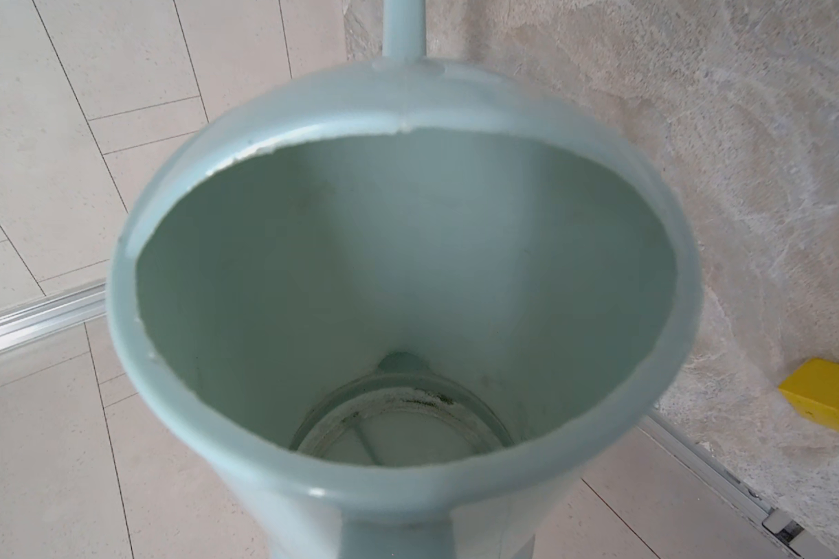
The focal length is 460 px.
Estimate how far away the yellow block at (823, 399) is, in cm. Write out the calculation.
Actual size ≈ 3.4 cm
Edges: (816, 423), (835, 362)
Apparent size = √((835 - 816)² + (423 - 362)²) = 64 px
Distance from the camera = focal length × actual size / apparent size = 460 × 3.4 / 64 = 24.4 cm
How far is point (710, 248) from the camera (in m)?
0.30
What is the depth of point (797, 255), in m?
0.26
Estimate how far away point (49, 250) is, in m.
0.56
